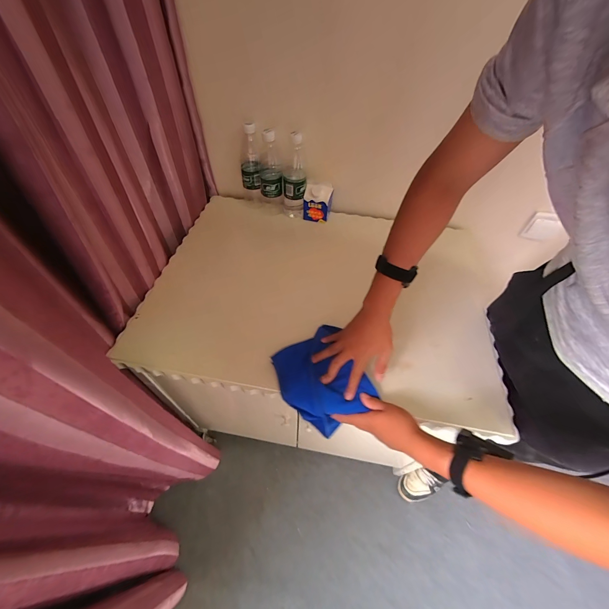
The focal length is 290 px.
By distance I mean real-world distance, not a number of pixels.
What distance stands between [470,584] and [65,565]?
1.012 meters

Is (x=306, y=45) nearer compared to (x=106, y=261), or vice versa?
(x=106, y=261)

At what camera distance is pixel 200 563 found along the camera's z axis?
33.08 inches

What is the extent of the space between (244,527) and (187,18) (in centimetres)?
128.5

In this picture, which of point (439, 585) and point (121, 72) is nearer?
point (121, 72)

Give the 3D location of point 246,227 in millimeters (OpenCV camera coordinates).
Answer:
(-171, -226, 844)

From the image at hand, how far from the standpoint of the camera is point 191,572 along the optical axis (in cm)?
82.8

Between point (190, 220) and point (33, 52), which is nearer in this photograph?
point (33, 52)

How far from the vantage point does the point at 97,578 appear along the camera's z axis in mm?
507

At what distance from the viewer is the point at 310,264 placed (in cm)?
82.6

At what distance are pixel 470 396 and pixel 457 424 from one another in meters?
0.068

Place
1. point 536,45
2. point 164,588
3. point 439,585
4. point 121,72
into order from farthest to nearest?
1. point 439,585
2. point 164,588
3. point 121,72
4. point 536,45

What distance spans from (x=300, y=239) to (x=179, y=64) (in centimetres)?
47.2

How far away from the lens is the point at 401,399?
0.539 m

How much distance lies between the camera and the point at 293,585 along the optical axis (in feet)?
2.700

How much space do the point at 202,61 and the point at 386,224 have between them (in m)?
0.596

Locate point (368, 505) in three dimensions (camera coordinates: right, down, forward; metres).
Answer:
(0.210, 0.658, 0.939)

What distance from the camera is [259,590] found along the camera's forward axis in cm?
81.7

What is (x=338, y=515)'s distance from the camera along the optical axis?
3.045 feet

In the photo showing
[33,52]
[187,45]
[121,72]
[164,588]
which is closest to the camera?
[33,52]

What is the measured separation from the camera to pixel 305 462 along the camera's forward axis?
1.017 metres

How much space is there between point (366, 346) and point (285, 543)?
0.770m

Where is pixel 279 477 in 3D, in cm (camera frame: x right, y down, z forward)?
(-8.8, 59.4, 98.9)
